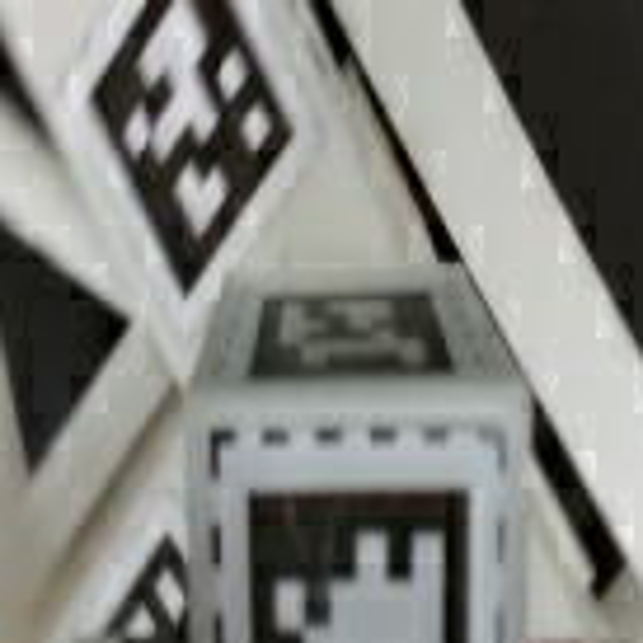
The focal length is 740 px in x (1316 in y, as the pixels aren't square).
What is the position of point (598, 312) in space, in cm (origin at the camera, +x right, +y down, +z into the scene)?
(4.9, -0.1, 13.3)

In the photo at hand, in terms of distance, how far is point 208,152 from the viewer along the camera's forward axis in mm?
97

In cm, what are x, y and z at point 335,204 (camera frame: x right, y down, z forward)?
(0.2, -0.9, 9.7)

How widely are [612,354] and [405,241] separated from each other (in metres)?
0.052

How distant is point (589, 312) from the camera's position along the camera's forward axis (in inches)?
5.22

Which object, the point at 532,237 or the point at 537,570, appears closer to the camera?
the point at 537,570

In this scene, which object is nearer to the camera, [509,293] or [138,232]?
[138,232]

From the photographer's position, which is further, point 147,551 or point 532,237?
point 532,237

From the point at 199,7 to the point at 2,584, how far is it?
0.201ft

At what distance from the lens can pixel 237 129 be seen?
9.7 cm

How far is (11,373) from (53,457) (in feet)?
0.060

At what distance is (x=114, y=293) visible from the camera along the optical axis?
0.109 m

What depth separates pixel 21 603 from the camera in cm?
11.7

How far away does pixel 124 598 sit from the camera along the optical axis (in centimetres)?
10.8

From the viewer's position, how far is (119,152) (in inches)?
3.84

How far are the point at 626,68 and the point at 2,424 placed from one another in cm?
13.8

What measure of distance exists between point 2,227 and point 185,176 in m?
0.043

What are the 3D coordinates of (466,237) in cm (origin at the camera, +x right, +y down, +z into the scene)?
(2.6, -0.8, 13.1)

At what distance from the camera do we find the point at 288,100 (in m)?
0.096

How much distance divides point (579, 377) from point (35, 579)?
0.309ft

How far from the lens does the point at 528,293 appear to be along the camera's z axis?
0.434 ft
